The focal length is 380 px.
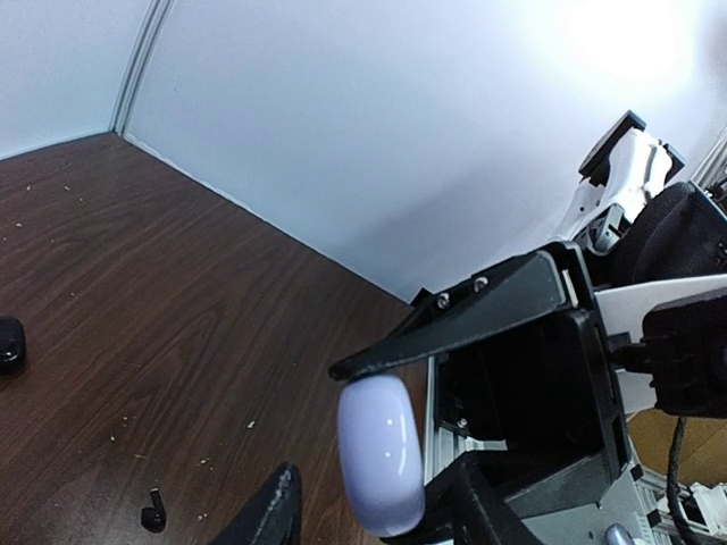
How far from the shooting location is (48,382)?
226mm

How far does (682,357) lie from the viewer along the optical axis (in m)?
0.08

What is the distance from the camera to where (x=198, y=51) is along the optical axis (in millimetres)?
559

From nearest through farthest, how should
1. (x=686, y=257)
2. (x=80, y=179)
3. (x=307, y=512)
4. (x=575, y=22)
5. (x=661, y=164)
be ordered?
(x=686, y=257) → (x=307, y=512) → (x=661, y=164) → (x=80, y=179) → (x=575, y=22)

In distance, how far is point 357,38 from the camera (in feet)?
1.74

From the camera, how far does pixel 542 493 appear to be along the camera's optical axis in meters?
0.10

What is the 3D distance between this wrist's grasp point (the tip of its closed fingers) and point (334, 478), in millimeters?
257

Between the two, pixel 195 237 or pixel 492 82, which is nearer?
pixel 195 237

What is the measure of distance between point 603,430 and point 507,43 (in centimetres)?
59.9

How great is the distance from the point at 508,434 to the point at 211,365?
291 mm

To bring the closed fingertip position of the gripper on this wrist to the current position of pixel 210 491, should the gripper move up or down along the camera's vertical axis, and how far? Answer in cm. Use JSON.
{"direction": "down", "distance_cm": 10.6}

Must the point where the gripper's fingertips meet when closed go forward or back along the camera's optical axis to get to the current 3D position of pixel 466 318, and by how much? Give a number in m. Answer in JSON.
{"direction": "forward", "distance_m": 0.018}

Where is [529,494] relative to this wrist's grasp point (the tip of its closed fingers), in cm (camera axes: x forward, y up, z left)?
(0.6, -1.2, -4.7)

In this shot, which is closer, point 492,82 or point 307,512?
point 307,512

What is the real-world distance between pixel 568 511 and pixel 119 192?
777mm

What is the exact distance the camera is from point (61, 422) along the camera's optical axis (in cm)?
21.2

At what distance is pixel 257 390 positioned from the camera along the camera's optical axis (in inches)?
13.87

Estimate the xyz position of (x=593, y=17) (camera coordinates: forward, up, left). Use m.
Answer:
(0.451, 0.437, -0.361)

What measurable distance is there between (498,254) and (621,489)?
19.42 inches

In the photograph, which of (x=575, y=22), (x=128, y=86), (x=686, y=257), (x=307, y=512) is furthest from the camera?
(x=128, y=86)

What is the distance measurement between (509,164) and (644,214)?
18.27 inches

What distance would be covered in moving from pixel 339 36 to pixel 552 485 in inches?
25.35

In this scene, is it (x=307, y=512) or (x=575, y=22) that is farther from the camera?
(x=575, y=22)

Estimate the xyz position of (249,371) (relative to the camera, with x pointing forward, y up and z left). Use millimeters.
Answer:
(364, -88, 125)

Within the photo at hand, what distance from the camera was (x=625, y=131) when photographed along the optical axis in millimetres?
347

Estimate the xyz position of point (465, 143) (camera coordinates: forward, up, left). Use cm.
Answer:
(58.5, 22.9, -15.0)

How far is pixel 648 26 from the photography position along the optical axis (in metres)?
0.43
